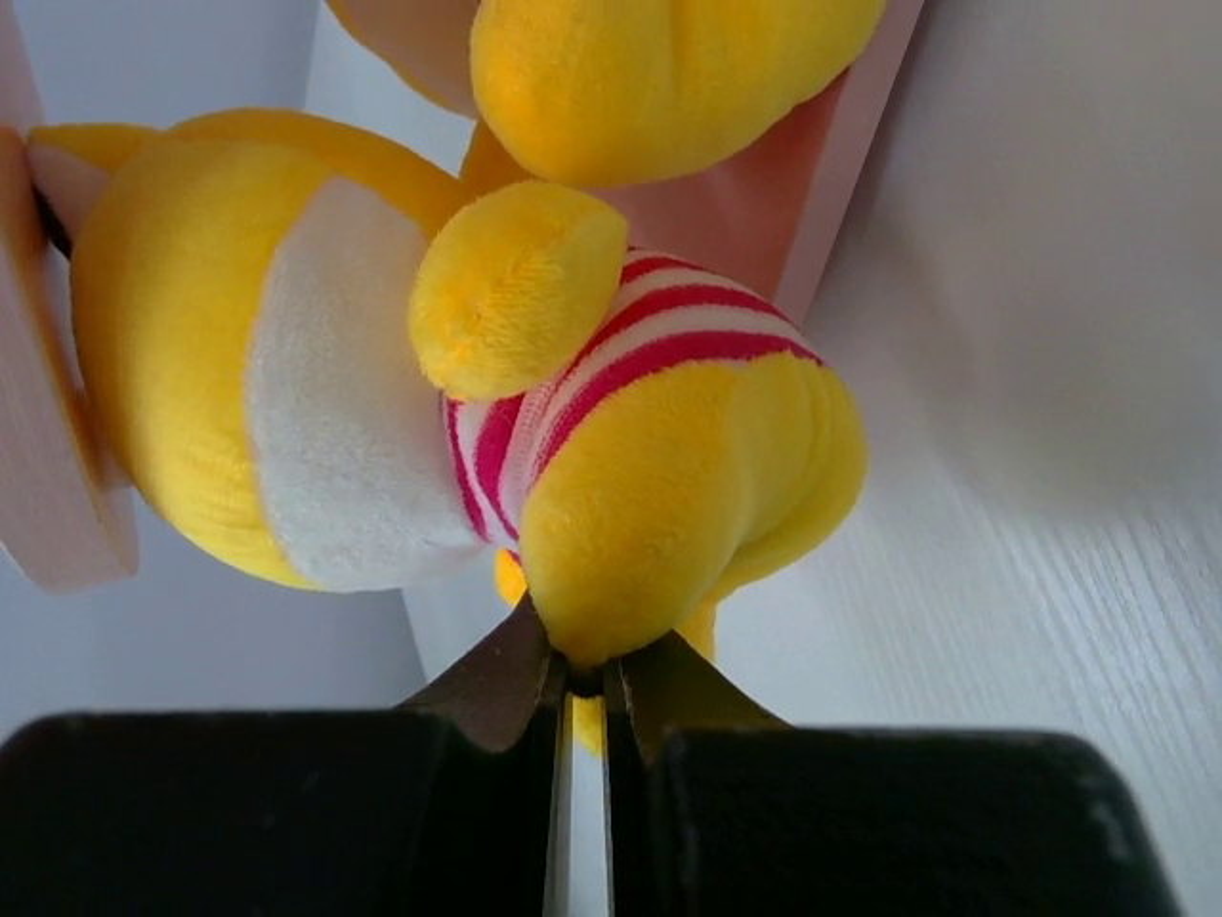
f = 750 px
Query: Give me the longest visible dimension of the yellow toy at (363, 371).
A) 5.6 inches B) 9.0 inches
Result: A
Query: What's the distance from my viewpoint to the yellow toy at (363, 371)?
A) 2.9 inches B) 4.9 inches
Result: B
